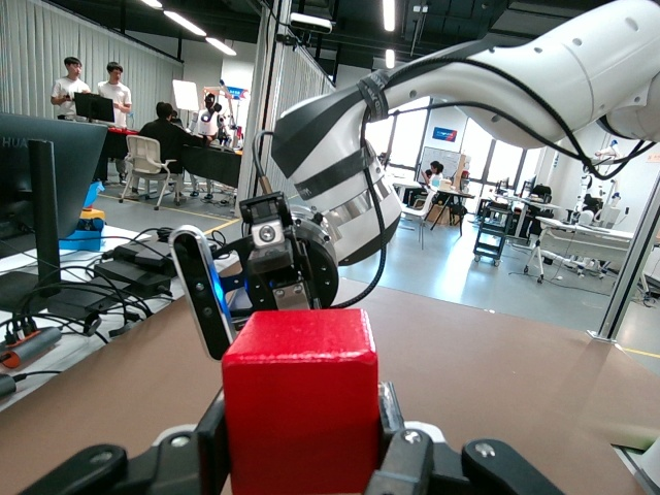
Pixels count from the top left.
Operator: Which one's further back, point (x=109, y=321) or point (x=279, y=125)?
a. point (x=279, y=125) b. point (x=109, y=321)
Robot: b
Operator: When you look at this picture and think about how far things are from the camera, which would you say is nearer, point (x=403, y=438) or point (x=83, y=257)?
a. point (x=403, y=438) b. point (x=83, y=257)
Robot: a
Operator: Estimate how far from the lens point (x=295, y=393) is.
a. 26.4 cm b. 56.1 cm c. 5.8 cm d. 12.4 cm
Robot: d
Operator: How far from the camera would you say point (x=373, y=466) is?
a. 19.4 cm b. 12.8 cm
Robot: b
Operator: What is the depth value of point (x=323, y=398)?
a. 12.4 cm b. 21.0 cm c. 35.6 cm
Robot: a
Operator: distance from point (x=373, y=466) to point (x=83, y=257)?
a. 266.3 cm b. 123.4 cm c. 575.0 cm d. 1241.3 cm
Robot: b
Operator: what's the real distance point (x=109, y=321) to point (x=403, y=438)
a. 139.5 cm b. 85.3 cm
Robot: b
